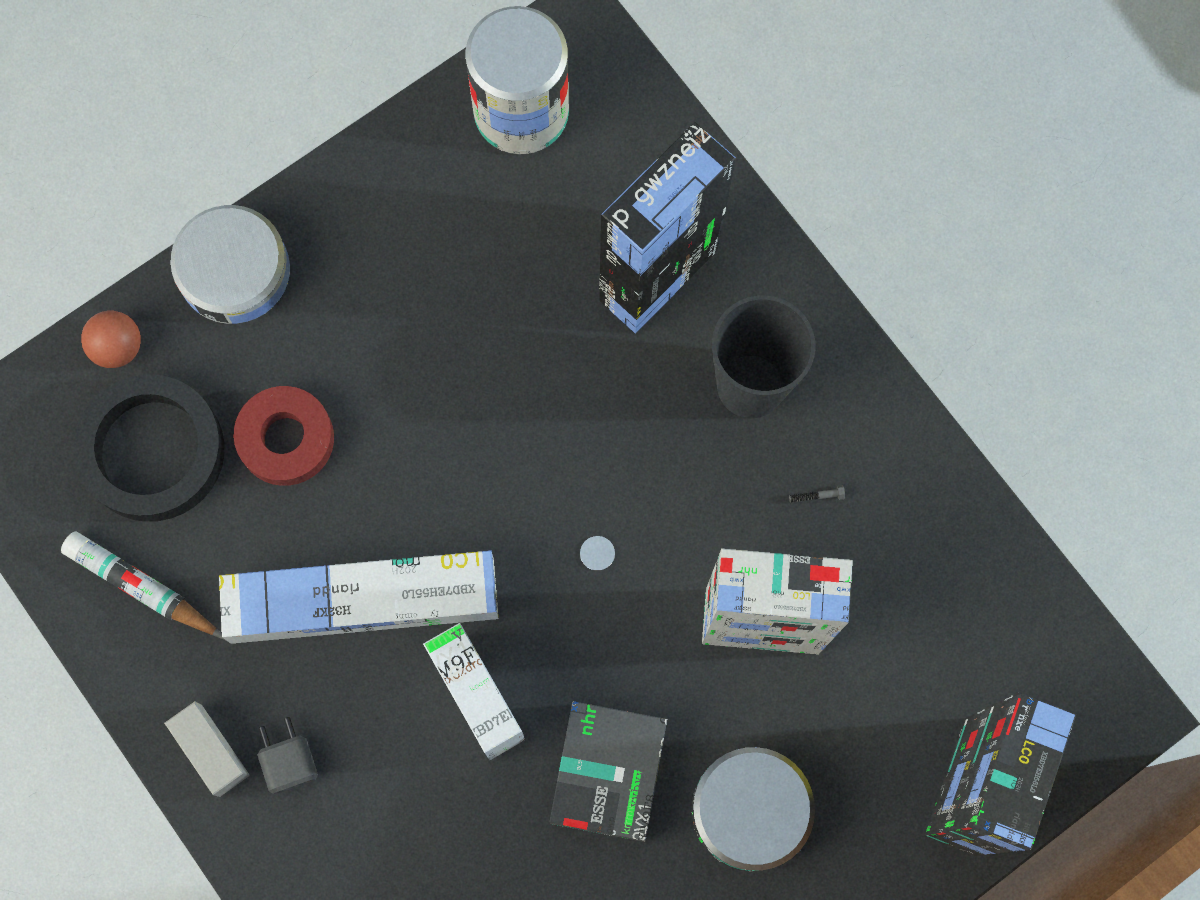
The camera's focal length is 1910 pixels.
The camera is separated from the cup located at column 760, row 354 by 1.4 metres.
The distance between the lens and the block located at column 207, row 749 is 1.3 metres.
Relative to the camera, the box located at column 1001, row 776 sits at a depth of 1.2 metres.
